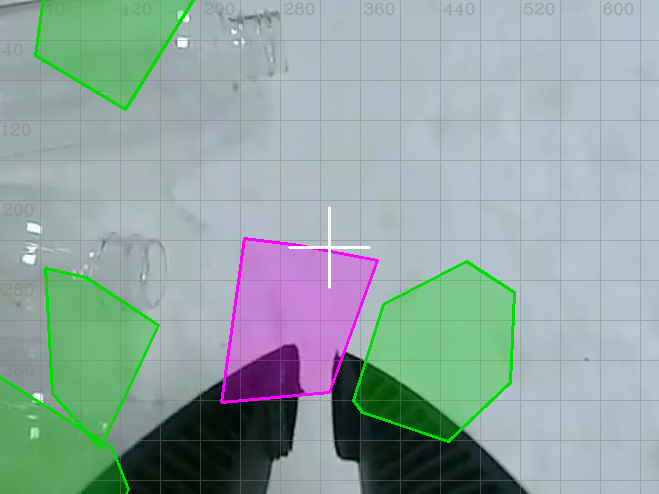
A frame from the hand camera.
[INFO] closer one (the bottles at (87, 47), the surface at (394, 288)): surface at (394, 288)
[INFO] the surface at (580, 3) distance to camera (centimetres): 23.8
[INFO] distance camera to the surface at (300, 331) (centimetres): 18.3
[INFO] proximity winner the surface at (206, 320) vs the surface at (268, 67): surface at (206, 320)
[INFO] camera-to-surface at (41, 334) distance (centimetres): 18.7
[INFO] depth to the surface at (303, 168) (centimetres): 21.0
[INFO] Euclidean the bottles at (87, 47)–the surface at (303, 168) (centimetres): 9.2
